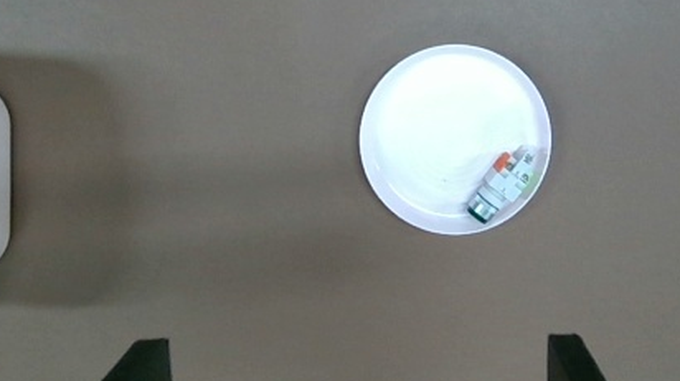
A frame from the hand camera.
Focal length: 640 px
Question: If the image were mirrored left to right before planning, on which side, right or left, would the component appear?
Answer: left

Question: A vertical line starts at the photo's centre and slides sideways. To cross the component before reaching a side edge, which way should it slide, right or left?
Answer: right

